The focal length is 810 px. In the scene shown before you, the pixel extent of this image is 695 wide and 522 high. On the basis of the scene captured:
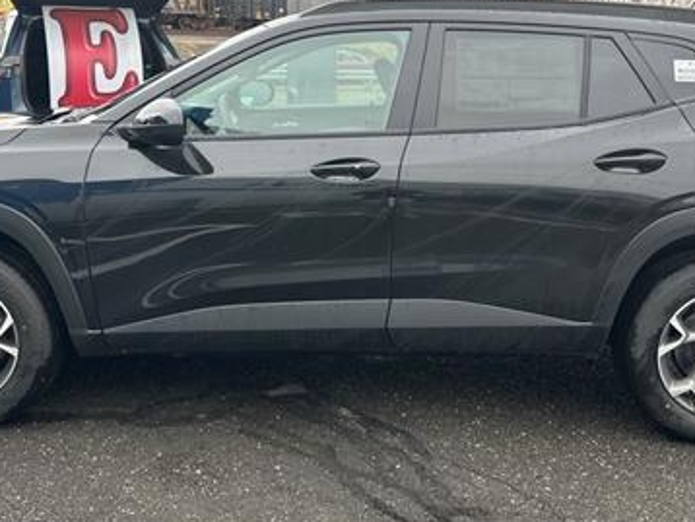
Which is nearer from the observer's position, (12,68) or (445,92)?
(445,92)

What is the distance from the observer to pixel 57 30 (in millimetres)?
6482

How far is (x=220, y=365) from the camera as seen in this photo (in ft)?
13.0

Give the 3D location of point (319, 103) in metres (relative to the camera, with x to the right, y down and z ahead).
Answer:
(-0.11, -0.62, 3.17)

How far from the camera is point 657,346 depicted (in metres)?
3.16

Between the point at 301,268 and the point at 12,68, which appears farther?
the point at 12,68

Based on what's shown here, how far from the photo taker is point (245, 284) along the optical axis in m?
3.17

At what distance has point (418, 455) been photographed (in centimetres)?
318

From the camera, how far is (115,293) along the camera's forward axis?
321 centimetres

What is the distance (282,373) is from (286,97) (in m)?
1.37

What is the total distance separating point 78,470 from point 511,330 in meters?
1.71

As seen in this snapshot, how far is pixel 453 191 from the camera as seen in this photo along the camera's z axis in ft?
9.98

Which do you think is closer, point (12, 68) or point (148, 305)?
point (148, 305)

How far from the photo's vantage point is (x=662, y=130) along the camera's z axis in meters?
3.03

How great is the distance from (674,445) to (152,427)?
6.93ft

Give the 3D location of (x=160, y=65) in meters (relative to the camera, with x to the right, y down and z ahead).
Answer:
(-1.63, -1.71, 7.04)

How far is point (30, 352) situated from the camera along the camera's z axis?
3.30 metres

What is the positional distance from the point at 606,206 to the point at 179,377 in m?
2.08

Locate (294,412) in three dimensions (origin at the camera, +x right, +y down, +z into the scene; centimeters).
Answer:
(-22, 64, 352)

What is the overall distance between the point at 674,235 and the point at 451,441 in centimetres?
118

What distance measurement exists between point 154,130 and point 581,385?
224cm
